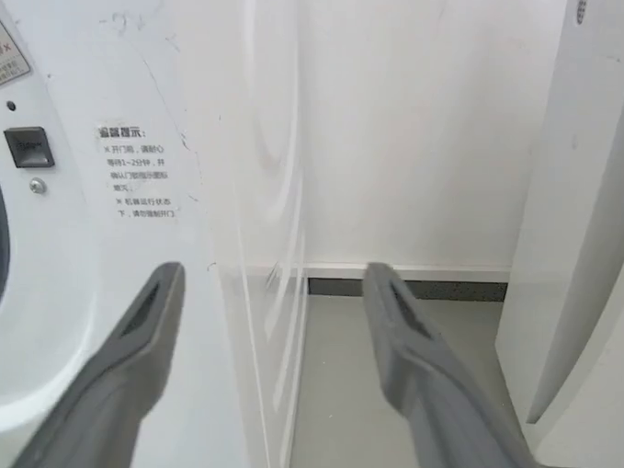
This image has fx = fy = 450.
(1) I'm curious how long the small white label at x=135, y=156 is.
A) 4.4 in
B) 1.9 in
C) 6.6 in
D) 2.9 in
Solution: B
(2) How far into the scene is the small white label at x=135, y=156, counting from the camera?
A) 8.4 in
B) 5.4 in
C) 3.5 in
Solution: A
